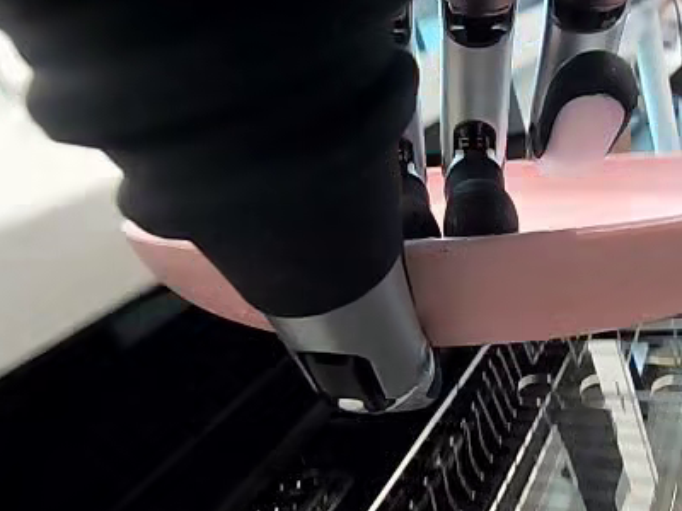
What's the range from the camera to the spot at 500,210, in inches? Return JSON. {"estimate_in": 5.1}
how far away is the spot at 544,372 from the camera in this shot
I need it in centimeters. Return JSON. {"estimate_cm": 54.9}
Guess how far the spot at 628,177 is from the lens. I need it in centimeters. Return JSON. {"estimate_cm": 20.1}
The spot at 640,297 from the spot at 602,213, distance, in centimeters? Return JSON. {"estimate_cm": 11.9}
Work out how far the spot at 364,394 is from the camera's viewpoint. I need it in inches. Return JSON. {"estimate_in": 3.6}
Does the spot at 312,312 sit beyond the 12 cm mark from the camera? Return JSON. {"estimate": false}
